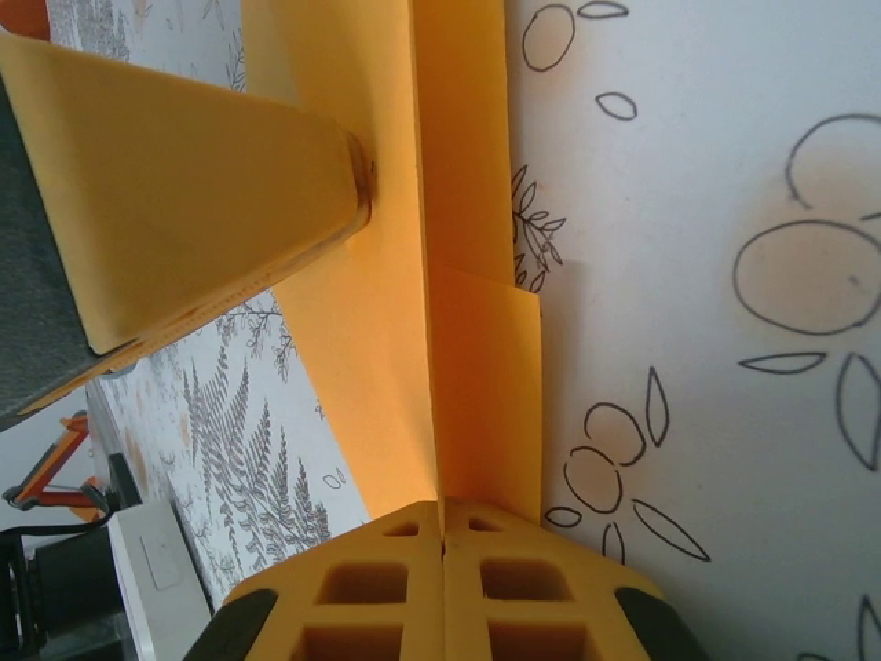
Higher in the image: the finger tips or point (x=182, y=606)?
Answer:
In the image, the finger tips appear higher than point (x=182, y=606).
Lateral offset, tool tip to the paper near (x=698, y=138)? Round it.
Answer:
Right: 1 inch.
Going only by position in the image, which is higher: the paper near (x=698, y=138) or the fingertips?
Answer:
The paper near (x=698, y=138) is higher in the image.
